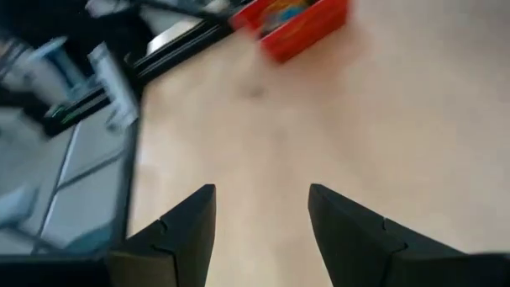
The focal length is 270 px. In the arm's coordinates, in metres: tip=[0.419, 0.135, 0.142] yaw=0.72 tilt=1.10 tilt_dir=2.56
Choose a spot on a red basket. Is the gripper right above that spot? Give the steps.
Red basket: pixel (322, 18)
Where the gripper would land: (344, 281)
Offset right in the picture ~ 0.051 m (measured parallel to the ground, though from here the point appears left of the landing spot)
Offset up in the picture ~ 0.310 m
Picture right, in the arm's axes = (cos(yaw), sin(yaw)) = (cos(0.72), sin(0.72)) = (0.752, 0.659)
Picture up, in the arm's axes = (-sin(yaw), cos(yaw)) = (-0.659, 0.752)
Move = offset right * picture right + offset up * picture up = 0.051 * (0.752, 0.659) + 0.310 * (-0.659, 0.752) = (-0.166, 0.267) m
Goal = tip + move = (0.419, 0.135) + (-0.166, 0.267) = (0.253, 0.402) m
Length of the move = sqrt((-0.166)**2 + 0.267**2) = 0.314 m
Lined up (within 0.02 m)? 0.314 >= 0.02, so no
